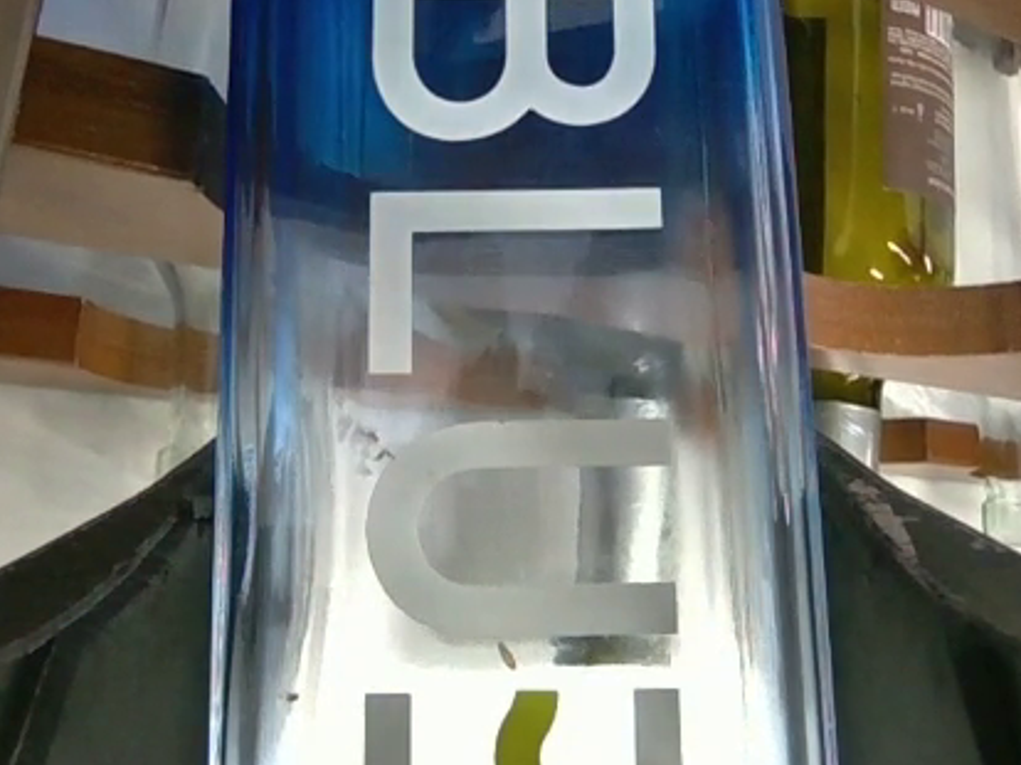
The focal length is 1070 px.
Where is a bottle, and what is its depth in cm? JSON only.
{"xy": [526, 625], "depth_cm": 9.7}
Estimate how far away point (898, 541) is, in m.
0.10
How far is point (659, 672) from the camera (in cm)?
9.7
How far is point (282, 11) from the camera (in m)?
0.11
